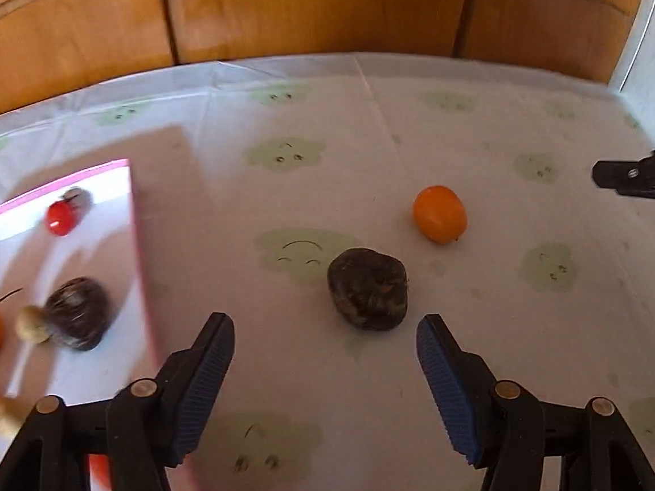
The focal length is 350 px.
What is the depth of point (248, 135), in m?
0.291
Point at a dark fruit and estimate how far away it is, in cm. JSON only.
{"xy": [366, 282], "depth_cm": 17.7}
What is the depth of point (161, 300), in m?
0.190
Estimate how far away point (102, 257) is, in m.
0.200
